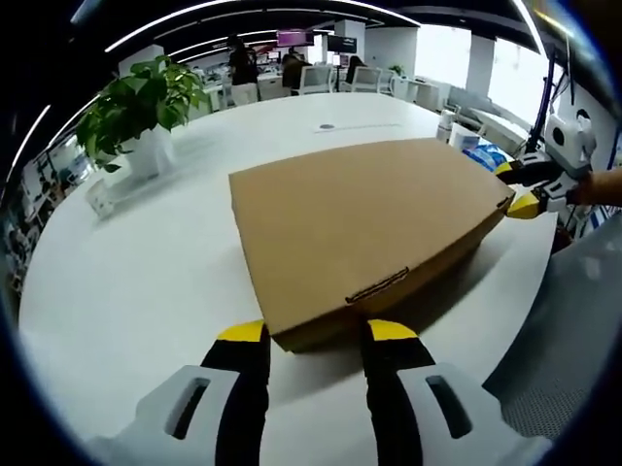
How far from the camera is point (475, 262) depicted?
0.697 feet

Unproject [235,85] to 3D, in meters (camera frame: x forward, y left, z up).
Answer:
(2.065, 1.104, 1.931)

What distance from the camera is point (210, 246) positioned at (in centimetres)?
23.8

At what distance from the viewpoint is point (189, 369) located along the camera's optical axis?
0.053m

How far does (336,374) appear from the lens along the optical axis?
0.143 metres

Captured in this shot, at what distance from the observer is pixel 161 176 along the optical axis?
385 mm

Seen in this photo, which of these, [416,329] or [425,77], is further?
[425,77]

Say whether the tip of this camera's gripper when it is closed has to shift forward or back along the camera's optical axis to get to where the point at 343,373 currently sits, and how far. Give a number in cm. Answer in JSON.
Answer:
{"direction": "forward", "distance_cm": 2.0}

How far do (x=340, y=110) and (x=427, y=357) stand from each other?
0.782 metres

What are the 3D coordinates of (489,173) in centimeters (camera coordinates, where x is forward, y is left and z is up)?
(19.1, -22.3, 7.5)

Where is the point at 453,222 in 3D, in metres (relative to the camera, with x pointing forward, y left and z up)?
(0.129, -0.100, 0.006)

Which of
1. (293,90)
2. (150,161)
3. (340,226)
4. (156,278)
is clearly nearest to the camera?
(340,226)

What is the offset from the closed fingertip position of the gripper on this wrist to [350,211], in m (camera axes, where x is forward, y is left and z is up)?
(0.010, -0.024, 0.064)

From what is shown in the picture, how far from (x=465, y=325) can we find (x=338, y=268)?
175 mm

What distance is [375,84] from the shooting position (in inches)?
100.48

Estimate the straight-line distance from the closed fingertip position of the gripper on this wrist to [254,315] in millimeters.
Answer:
88

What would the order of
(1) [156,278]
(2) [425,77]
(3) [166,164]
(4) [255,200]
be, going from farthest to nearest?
(2) [425,77] → (3) [166,164] → (1) [156,278] → (4) [255,200]

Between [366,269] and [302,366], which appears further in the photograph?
[302,366]

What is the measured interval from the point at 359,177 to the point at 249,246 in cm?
10.2

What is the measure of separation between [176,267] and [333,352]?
0.212m

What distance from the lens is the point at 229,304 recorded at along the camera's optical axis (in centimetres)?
18.7

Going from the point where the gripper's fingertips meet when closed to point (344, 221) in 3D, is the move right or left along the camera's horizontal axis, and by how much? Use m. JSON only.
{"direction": "right", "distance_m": 0.019}

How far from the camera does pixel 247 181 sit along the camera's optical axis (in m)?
0.164

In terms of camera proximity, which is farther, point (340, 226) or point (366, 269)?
point (340, 226)

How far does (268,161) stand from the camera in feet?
1.256

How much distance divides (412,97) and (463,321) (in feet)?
17.219

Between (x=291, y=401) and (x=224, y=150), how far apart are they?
0.502m
